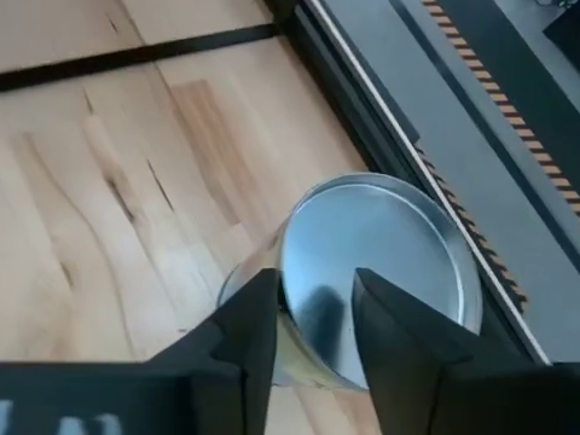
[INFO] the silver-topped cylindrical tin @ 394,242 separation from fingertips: 3.0cm.
